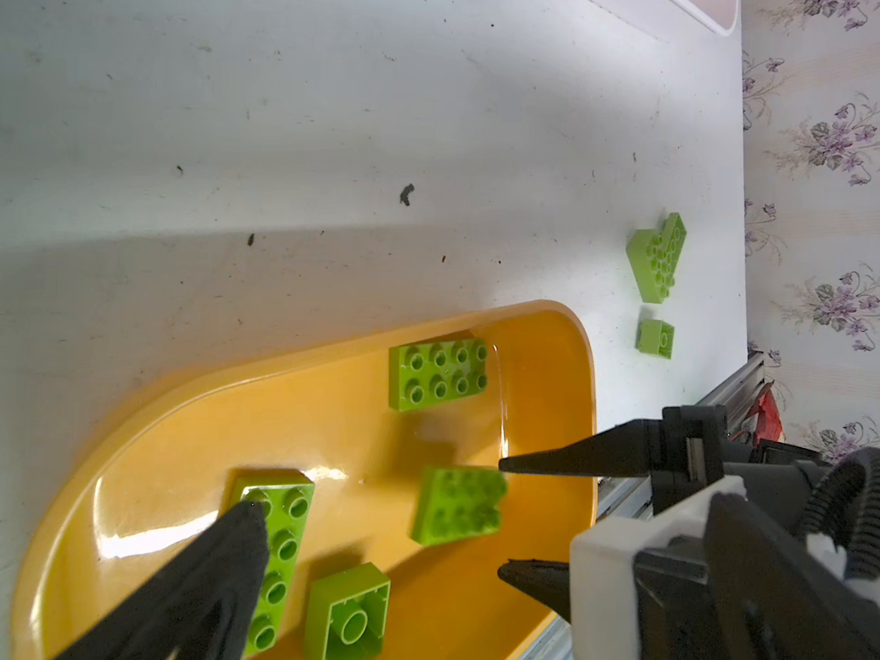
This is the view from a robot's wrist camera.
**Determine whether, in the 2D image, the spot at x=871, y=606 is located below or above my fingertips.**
below

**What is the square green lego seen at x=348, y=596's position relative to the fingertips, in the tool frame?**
6.5 cm left, then 13.2 cm down, then 5.8 cm forward

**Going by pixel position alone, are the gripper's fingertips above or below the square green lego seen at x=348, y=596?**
above

